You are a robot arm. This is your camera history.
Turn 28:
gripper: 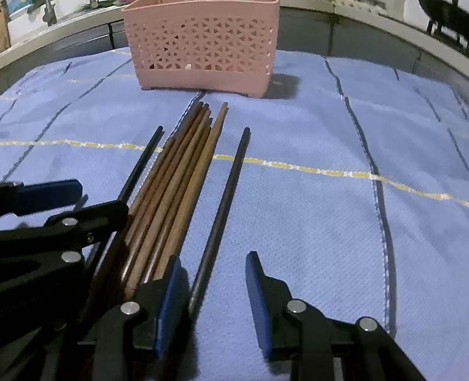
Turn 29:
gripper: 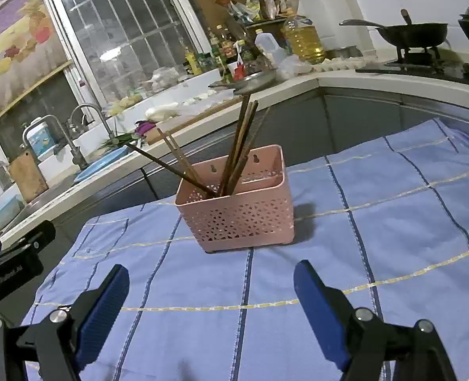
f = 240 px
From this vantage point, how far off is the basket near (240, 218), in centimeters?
33.6 cm

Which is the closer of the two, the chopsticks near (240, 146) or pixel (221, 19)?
the chopsticks near (240, 146)

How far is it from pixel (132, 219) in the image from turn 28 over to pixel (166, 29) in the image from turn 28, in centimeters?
19.0 cm

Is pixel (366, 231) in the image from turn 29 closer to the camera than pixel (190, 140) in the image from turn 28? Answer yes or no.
no

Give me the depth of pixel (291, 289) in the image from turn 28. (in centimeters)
11.6 cm

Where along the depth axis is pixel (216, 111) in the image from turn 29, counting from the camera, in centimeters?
84.9 cm

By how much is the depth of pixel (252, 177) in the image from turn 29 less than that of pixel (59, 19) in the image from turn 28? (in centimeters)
27.4 cm

